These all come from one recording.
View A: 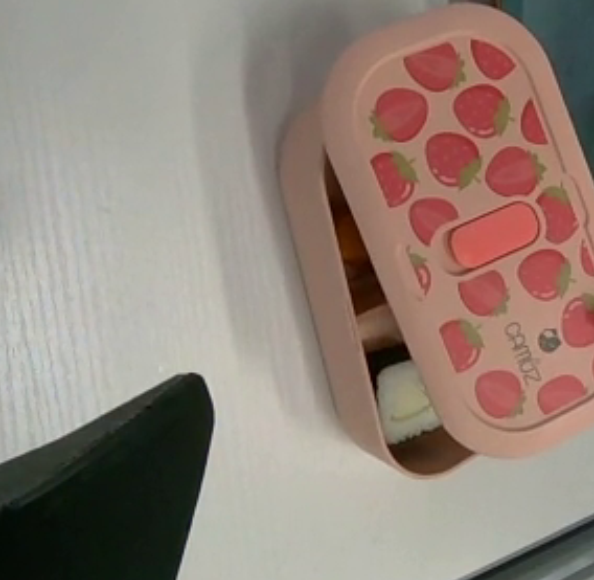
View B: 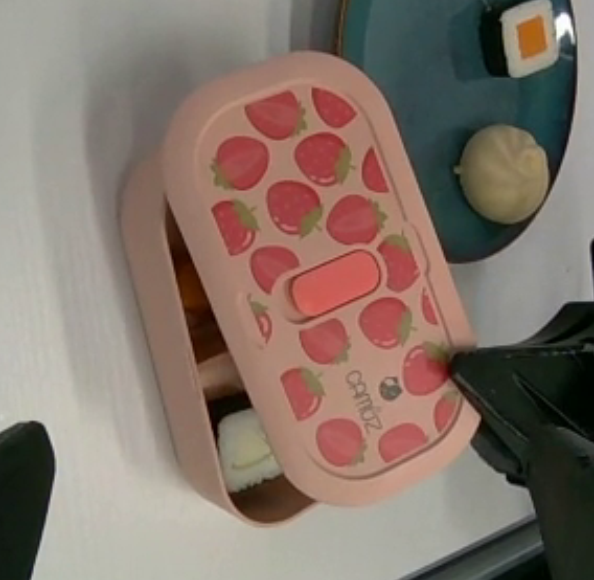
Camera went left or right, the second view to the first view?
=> Left
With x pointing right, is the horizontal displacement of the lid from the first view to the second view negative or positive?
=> Negative
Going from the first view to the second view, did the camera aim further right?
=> Yes
